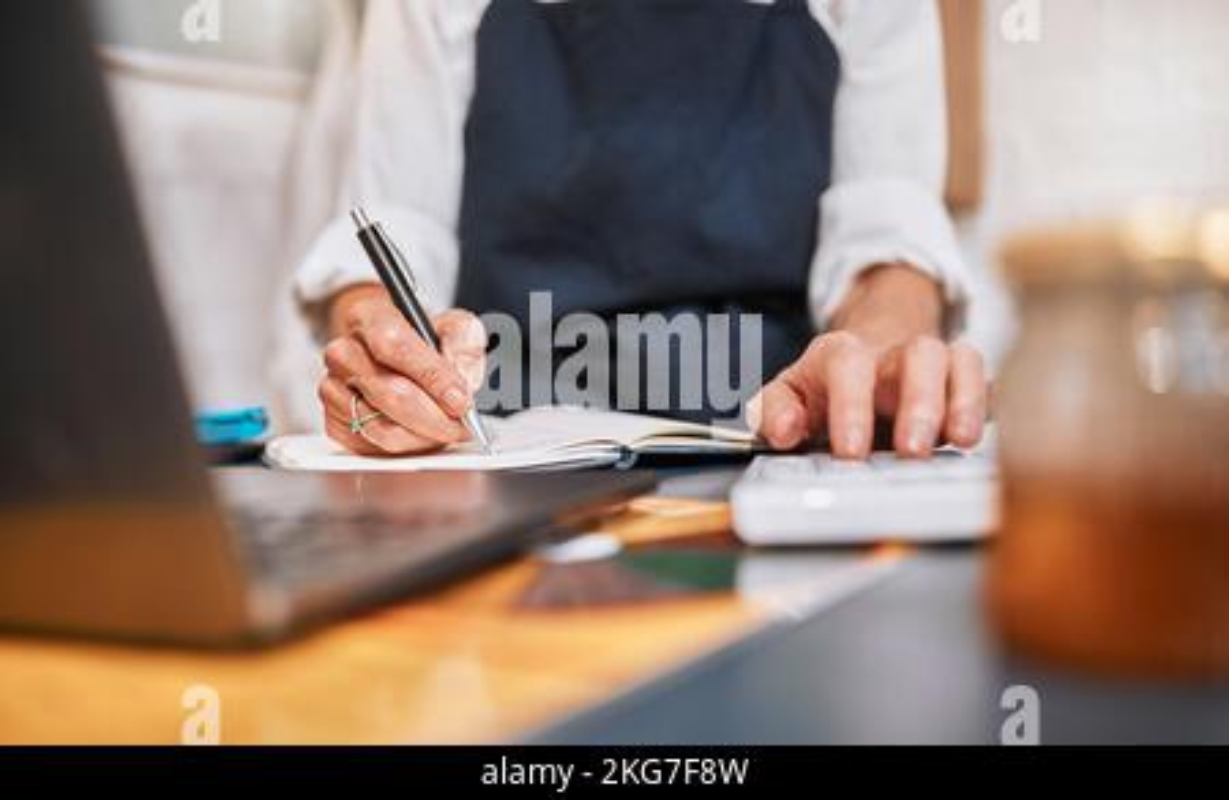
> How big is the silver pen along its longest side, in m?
0.142 metres
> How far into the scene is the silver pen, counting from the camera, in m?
0.894 metres
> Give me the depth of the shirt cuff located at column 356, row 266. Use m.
1.104 metres
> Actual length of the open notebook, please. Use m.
0.236 metres
